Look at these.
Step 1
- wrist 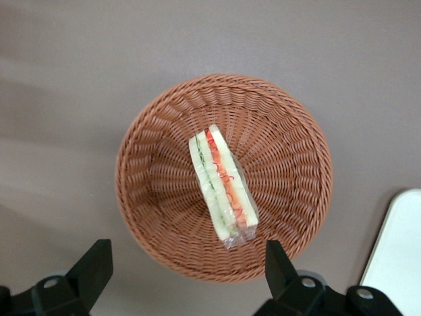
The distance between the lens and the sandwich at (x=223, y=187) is 0.30 meters.
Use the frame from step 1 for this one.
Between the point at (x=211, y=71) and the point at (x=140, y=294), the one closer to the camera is the point at (x=211, y=71).
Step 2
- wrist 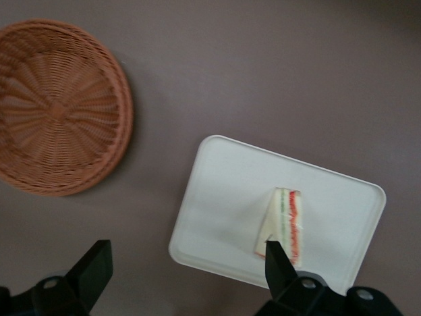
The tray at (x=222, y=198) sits 0.51 meters from the camera.
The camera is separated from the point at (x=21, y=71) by 0.47 meters.
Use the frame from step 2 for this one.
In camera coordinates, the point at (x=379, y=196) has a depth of 0.51 meters.
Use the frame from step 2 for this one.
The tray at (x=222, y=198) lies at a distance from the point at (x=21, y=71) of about 0.44 meters.
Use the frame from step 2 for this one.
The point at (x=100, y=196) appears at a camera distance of 0.51 meters.
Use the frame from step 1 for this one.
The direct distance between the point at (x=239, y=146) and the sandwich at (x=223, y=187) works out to 0.09 meters.
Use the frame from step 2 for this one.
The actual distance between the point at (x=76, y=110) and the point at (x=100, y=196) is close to 0.17 meters.
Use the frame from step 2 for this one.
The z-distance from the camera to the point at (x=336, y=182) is 0.51 meters.
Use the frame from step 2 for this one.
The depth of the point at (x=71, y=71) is 0.47 meters.
